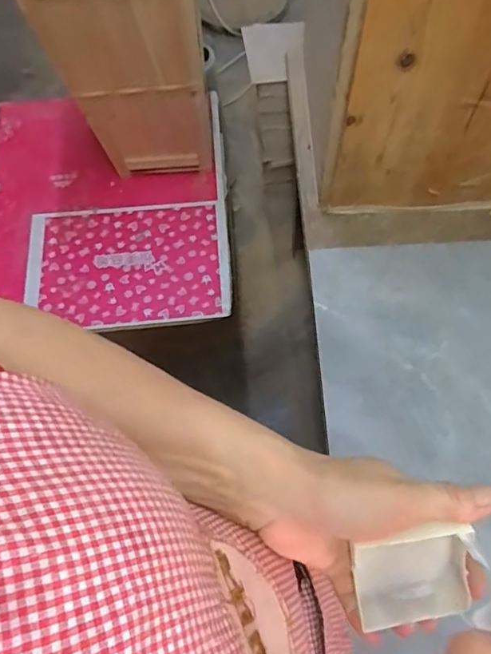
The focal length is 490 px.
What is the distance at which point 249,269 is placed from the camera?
1482 mm

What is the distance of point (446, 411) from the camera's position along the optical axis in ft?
2.050

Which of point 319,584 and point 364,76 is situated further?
point 364,76

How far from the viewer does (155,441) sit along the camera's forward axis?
0.286 meters

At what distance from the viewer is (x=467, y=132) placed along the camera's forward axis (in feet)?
1.990

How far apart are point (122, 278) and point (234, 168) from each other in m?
0.685

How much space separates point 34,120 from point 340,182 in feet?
2.634

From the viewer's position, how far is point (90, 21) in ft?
2.529

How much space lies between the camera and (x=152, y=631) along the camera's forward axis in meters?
0.154

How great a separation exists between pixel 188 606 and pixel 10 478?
74mm

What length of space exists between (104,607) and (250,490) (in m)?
0.139

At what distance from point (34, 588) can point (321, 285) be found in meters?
0.608

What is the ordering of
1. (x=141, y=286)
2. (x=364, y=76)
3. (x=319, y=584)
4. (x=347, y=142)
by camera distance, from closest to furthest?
1. (x=319, y=584)
2. (x=364, y=76)
3. (x=347, y=142)
4. (x=141, y=286)

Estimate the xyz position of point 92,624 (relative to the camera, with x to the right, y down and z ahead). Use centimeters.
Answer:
(-4.3, 8.4, 14.2)

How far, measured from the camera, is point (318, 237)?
75.0 centimetres

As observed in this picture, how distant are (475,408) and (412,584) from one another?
37.1 cm

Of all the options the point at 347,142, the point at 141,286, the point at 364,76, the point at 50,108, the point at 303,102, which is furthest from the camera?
the point at 50,108

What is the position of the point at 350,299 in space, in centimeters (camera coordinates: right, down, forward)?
(15.3, -3.9, 69.9)

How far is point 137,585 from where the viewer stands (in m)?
0.157

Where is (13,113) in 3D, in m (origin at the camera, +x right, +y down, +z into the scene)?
(-0.513, -0.478, 1.158)

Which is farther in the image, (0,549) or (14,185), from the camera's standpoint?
(14,185)

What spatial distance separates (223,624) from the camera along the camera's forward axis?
0.186 metres

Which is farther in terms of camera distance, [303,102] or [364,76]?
[303,102]
